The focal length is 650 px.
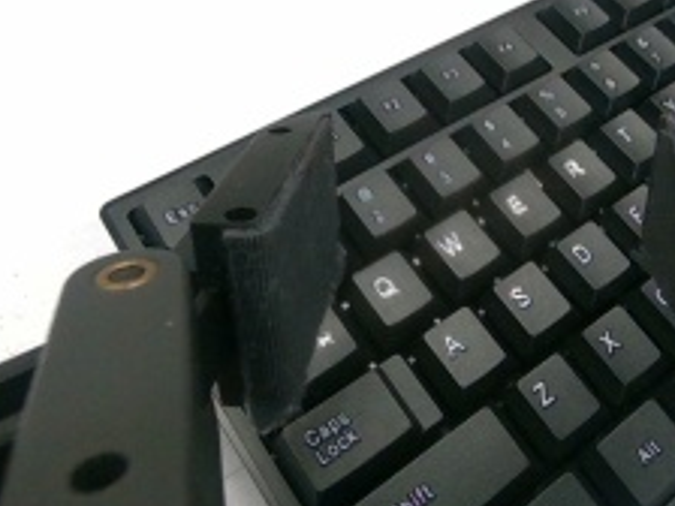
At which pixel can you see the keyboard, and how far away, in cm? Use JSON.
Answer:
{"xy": [595, 209], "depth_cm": 15.1}

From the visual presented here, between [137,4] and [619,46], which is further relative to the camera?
[137,4]

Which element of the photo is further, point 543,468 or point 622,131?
point 622,131

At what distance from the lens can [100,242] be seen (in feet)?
0.562

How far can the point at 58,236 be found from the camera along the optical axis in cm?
17.2

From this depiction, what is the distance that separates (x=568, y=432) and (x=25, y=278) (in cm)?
12.8

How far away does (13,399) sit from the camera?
8.0 centimetres

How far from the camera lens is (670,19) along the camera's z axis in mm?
175

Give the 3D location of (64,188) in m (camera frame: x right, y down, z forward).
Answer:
(-0.068, -0.017, 0.178)

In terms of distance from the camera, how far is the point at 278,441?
0.128 meters

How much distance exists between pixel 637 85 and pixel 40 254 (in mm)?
157

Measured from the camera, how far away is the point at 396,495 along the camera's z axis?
0.121 m

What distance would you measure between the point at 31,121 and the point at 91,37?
0.108 ft

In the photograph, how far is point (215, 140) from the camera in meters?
0.183

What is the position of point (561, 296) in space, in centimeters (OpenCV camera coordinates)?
(4.9, 1.0, 13.7)

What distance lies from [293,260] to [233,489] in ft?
0.238

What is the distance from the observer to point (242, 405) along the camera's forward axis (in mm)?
88

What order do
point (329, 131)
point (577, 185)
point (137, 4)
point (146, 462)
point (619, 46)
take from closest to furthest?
point (146, 462) < point (329, 131) < point (577, 185) < point (619, 46) < point (137, 4)
